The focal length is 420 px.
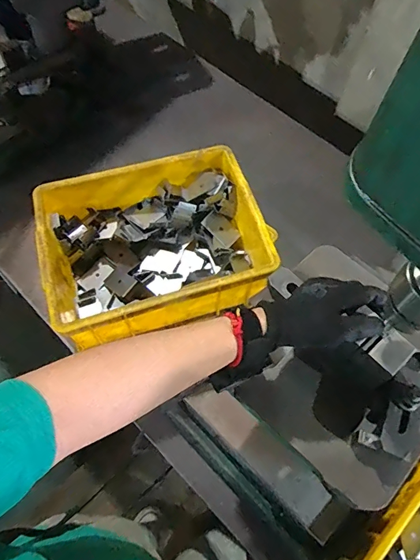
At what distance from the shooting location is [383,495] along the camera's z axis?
449mm

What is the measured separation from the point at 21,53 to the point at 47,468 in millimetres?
1012

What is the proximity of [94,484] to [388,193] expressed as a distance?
4.254 ft

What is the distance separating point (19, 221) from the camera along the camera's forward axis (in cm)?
93.2

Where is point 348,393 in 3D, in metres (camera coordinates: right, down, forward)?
(0.158, 0.129, 0.482)

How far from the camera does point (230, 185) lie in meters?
0.707

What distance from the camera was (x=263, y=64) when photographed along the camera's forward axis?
1.486 meters

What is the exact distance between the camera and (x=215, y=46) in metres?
1.525

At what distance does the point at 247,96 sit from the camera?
1.071m

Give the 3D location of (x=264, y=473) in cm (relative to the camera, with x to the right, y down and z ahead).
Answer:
(8.5, 30.1, 65.8)

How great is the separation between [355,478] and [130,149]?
86.0 cm

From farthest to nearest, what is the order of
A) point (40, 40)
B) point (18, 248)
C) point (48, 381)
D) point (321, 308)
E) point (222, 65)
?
point (222, 65) → point (40, 40) → point (18, 248) → point (321, 308) → point (48, 381)

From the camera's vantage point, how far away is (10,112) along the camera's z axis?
954 millimetres

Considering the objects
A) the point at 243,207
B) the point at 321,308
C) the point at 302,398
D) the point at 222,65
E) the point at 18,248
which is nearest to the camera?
the point at 321,308

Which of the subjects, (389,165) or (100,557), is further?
(100,557)

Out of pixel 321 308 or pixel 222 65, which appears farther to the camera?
pixel 222 65

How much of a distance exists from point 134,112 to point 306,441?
0.880 metres

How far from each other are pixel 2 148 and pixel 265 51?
962mm

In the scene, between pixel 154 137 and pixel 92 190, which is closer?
pixel 92 190

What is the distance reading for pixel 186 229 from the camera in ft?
2.431

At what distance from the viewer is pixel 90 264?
0.735 meters

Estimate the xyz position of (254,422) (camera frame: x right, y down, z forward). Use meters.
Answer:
(0.071, 0.226, 0.672)

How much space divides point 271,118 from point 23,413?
914 millimetres
